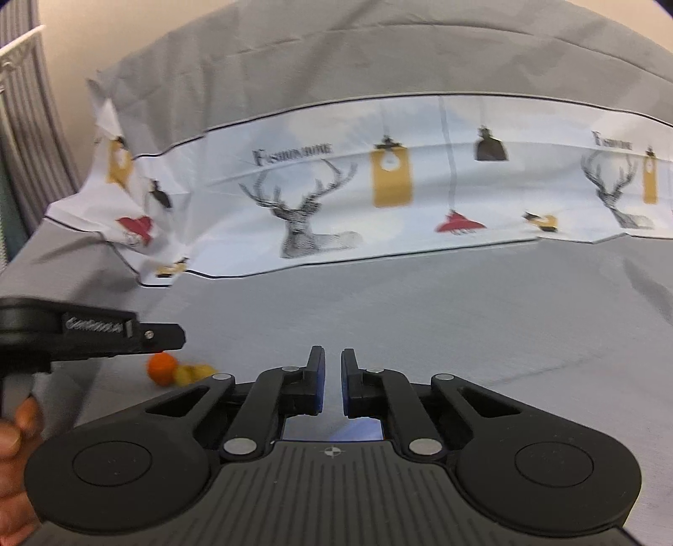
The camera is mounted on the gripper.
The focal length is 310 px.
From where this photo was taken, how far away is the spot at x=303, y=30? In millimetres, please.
roughly 382 millimetres

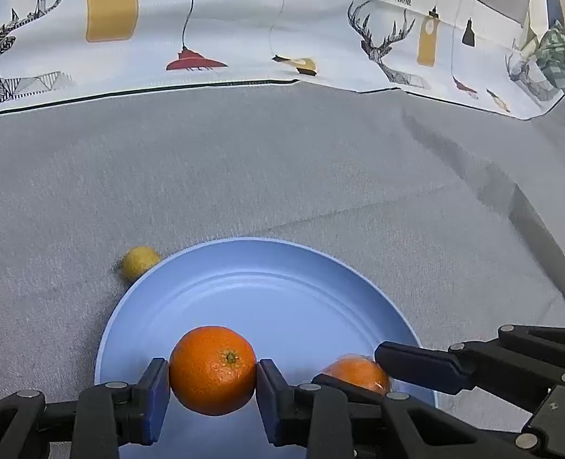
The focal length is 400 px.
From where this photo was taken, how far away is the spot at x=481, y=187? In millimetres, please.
roughly 488 millimetres

